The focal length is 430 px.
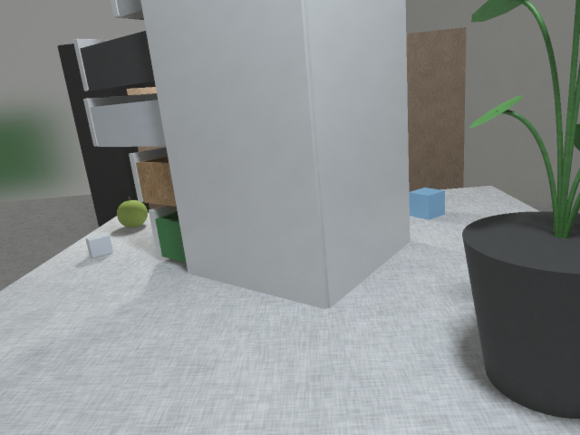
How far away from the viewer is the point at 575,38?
0.308 m

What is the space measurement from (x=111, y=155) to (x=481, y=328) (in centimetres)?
268.6

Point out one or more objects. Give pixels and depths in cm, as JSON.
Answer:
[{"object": "block", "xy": [99, 246], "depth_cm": 82.7}]

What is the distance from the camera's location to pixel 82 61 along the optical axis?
2.448ft

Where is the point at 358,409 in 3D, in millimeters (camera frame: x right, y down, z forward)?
(59, 166, 375)

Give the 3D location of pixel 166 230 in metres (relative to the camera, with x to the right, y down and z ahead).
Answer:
(-0.212, 0.022, 0.739)

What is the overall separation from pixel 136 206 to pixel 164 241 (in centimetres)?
27.8

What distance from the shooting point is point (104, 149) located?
268.1cm

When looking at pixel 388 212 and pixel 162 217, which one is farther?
pixel 162 217

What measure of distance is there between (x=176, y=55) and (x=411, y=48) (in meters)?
0.842

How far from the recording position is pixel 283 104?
50.0 centimetres

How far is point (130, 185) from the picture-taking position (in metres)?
2.740

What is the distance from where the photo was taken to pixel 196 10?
539 mm

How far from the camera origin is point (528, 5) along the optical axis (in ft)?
1.115

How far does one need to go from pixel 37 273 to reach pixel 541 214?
0.791 m

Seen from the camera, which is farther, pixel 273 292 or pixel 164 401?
pixel 273 292

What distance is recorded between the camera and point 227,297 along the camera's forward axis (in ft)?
1.996

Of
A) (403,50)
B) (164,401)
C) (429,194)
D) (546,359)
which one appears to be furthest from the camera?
(429,194)
